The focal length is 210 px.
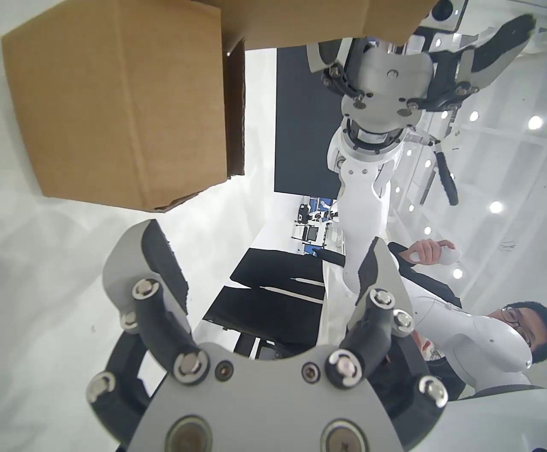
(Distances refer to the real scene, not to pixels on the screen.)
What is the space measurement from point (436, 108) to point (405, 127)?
38 mm

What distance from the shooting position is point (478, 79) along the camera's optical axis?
119 mm

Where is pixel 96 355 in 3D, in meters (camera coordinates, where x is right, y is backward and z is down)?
(-0.135, -0.152, 0.100)

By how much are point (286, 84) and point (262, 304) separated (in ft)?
3.117

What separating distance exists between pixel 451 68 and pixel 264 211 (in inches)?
17.00

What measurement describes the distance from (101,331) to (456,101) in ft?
1.085

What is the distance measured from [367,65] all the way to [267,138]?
33.6 cm

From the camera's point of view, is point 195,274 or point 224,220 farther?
point 224,220

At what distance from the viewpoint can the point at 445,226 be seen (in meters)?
6.312

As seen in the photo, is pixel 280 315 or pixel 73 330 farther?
pixel 280 315

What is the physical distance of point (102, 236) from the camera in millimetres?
146

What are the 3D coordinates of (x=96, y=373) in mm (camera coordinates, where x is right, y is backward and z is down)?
(-137, -152, 116)

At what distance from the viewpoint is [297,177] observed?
3.695 feet

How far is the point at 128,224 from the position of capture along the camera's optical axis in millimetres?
167

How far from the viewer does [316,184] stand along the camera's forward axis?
3.654 ft

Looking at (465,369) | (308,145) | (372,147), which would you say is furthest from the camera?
(308,145)

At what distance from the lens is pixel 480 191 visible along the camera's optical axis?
558.3cm

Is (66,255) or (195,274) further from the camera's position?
(195,274)

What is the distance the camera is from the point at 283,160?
1.104 m

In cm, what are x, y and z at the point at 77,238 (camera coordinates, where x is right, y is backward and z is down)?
(-12.7, -13.1, 0.6)

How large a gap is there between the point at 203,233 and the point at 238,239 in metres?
0.128

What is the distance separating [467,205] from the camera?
19.139 feet

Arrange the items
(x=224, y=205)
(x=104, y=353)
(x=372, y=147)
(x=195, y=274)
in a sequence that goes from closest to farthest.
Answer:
(x=104, y=353) < (x=372, y=147) < (x=195, y=274) < (x=224, y=205)
